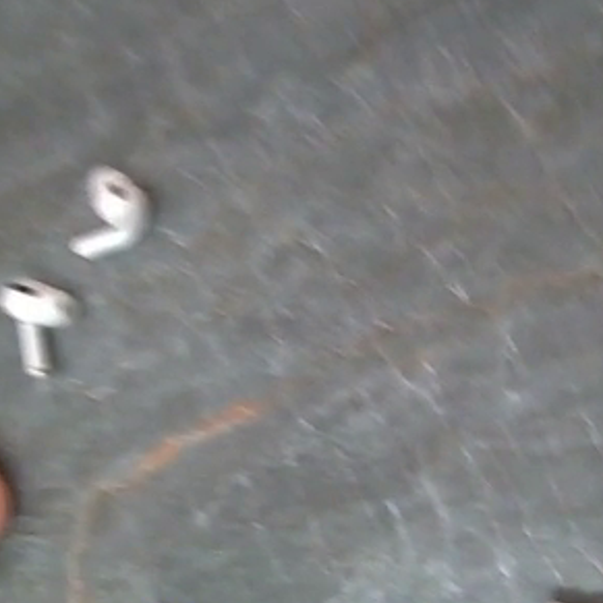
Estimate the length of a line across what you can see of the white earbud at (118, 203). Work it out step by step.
Actual span ≈ 2.9 cm
Edges: (105, 256), (126, 174)
Span in the image = √((126 − 105)² + (256 − 174)²) = 85 px
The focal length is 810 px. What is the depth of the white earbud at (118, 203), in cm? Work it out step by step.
Depth = focal length × actual span / span in the image = 810 × 2.9 / 85 = 27.6 cm
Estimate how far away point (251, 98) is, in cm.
24.7
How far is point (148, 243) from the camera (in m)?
0.26
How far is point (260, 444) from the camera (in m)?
0.25
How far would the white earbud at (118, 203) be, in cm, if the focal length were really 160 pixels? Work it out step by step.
Depth = focal length × actual span / span in the image = 160 × 2.9 / 85 = 5.5 cm
